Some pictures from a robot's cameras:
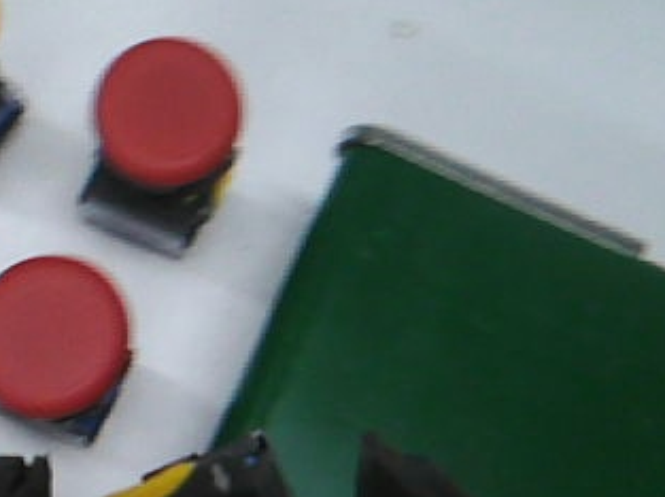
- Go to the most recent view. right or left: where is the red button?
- left
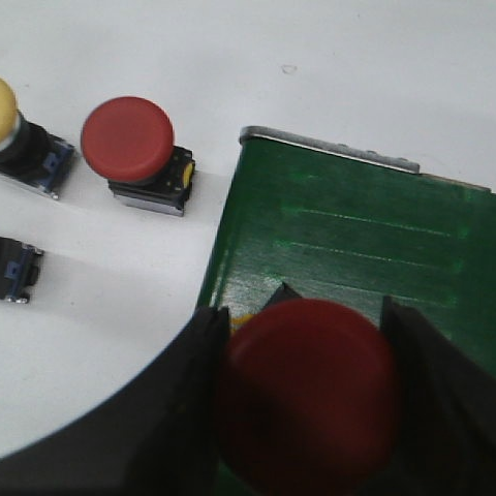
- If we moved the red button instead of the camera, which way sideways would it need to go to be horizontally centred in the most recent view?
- right
